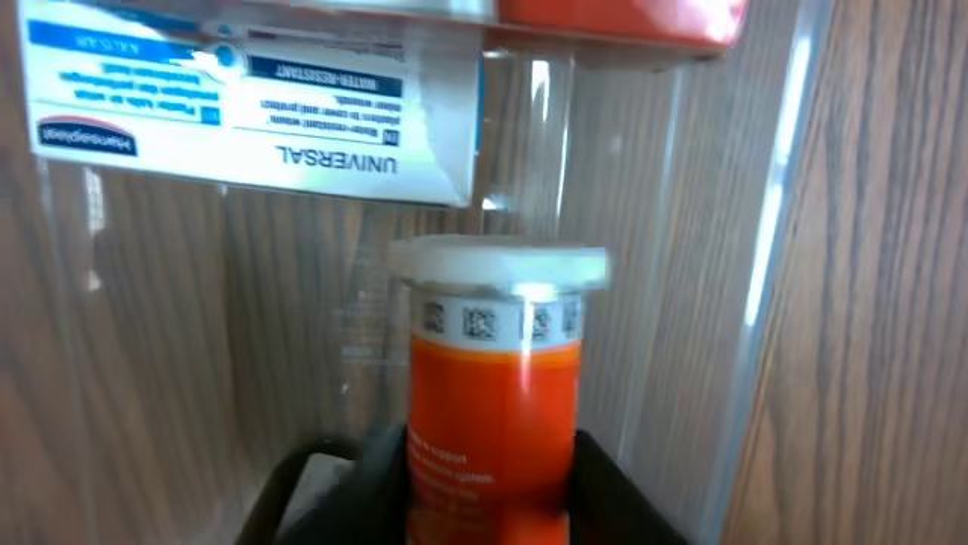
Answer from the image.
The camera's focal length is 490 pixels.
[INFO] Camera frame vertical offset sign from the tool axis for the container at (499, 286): up
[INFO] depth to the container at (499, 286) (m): 0.068
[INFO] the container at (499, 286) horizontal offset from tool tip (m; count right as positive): 0.003
